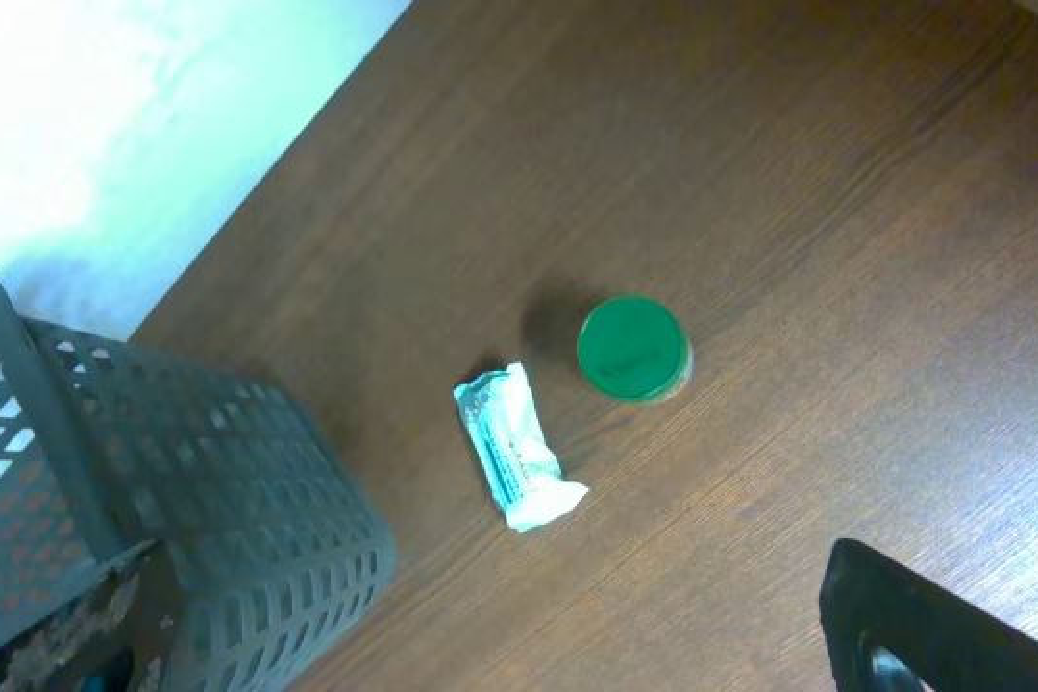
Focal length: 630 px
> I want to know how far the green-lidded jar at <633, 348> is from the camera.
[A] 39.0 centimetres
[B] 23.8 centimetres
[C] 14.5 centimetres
A
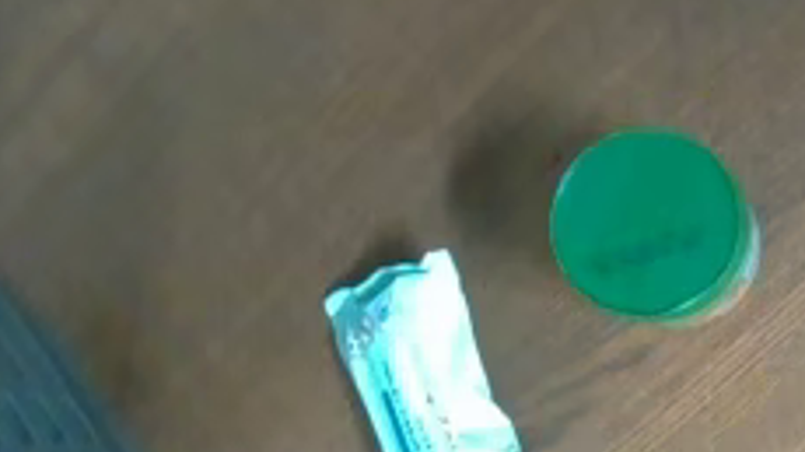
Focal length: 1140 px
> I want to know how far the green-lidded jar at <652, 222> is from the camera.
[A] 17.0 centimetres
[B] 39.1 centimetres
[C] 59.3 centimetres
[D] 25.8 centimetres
B
